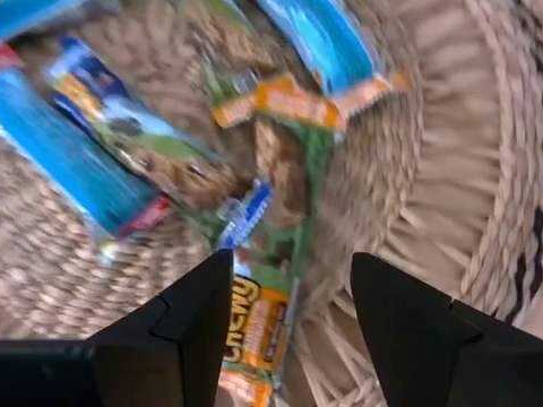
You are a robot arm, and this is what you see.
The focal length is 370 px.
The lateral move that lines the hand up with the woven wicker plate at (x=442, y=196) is 7.5 cm right.
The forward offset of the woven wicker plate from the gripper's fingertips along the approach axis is 7.2 cm.
